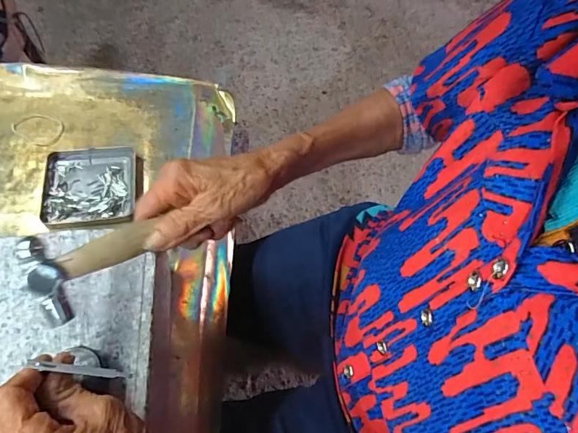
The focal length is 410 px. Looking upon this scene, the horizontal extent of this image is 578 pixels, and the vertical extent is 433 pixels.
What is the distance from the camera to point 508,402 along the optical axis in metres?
0.206

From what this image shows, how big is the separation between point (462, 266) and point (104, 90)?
49.9cm

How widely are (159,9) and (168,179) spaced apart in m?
1.495

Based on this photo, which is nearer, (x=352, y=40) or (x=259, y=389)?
(x=259, y=389)

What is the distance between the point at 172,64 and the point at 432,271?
1.349 meters

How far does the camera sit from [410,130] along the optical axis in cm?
39.8

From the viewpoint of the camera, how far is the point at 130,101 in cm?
53.9

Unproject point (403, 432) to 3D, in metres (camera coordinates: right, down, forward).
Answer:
(0.081, 0.152, 0.285)

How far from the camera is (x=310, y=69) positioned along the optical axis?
4.568 ft

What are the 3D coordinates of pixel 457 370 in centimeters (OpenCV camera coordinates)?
(9.9, 9.0, 23.7)

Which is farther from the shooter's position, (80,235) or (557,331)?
(80,235)

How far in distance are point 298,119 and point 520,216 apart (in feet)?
3.649

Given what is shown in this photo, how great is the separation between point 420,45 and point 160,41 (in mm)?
936

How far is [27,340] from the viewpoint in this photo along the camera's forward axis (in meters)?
0.311

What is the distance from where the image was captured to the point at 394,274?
312 millimetres

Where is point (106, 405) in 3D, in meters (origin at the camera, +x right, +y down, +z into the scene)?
(-0.110, 0.114, 0.248)

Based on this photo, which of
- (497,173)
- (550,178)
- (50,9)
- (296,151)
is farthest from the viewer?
(50,9)

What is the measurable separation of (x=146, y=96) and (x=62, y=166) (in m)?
0.141

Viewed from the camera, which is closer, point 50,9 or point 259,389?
point 259,389

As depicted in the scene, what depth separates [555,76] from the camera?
0.555ft

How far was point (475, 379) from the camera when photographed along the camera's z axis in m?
0.225

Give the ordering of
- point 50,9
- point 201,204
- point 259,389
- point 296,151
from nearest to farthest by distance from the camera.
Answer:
1. point 201,204
2. point 296,151
3. point 259,389
4. point 50,9

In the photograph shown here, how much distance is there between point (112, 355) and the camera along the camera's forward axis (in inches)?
12.19
